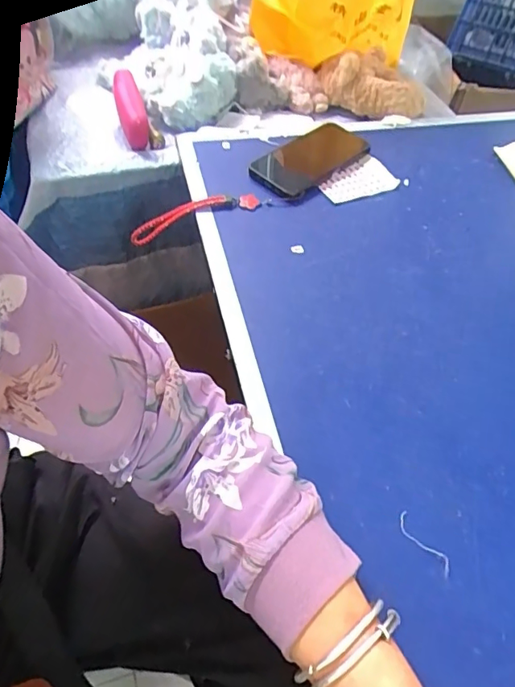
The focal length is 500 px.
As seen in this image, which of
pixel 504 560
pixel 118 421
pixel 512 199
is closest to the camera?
pixel 118 421

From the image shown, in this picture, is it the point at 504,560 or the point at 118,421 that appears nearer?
the point at 118,421

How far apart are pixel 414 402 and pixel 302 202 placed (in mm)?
276

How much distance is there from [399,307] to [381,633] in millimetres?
318

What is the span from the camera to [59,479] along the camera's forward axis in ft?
1.539

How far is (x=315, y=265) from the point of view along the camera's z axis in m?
0.535

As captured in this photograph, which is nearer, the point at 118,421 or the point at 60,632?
the point at 118,421

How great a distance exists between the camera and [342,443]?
0.418 metres

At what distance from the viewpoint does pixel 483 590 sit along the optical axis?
35.7 centimetres

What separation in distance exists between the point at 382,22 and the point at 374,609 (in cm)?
75.3

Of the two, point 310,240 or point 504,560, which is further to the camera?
point 310,240

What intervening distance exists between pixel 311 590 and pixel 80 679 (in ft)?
1.013

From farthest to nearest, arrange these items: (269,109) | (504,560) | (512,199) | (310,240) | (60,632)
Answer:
(269,109) > (512,199) > (310,240) > (60,632) > (504,560)

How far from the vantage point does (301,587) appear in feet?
0.956

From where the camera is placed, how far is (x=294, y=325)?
0.487 meters

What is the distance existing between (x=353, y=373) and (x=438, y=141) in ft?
1.379

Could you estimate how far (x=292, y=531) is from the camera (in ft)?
1.021

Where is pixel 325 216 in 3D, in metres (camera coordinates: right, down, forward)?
(0.080, -0.149, 0.587)

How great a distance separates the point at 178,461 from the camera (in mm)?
343

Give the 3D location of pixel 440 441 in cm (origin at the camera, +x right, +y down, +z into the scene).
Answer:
(15.6, 8.3, 42.5)

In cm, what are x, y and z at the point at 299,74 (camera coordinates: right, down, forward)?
(6.3, -39.8, 74.0)

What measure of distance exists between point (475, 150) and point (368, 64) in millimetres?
193

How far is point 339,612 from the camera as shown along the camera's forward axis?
283 millimetres
